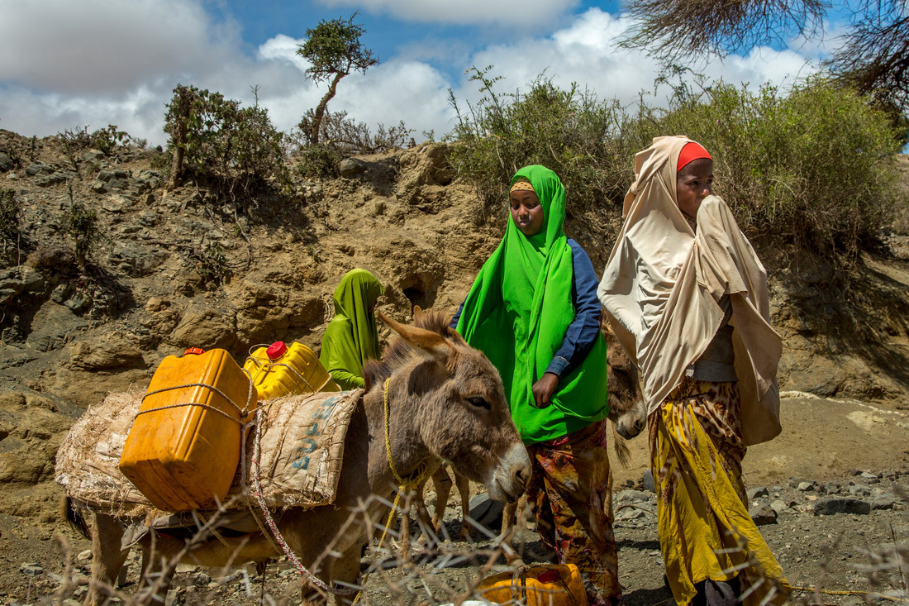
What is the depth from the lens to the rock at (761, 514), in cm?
505.1
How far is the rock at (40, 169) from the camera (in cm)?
787.5
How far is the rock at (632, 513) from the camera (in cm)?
572.7
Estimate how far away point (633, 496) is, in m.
6.31
